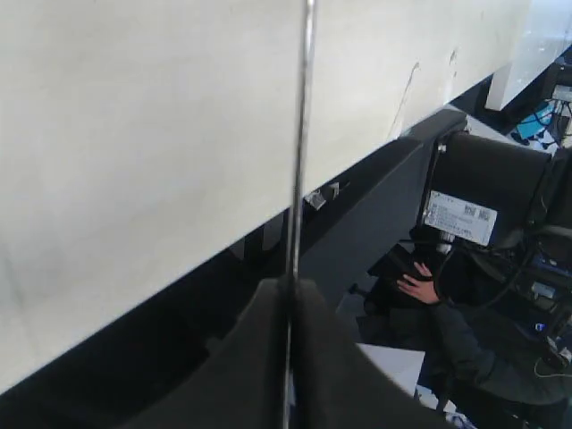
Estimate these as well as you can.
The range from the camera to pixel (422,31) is 14.0 in.
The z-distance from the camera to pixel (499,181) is 14.9 in.
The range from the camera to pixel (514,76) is 29.7 in.
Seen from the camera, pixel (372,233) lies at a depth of 16.3 in.
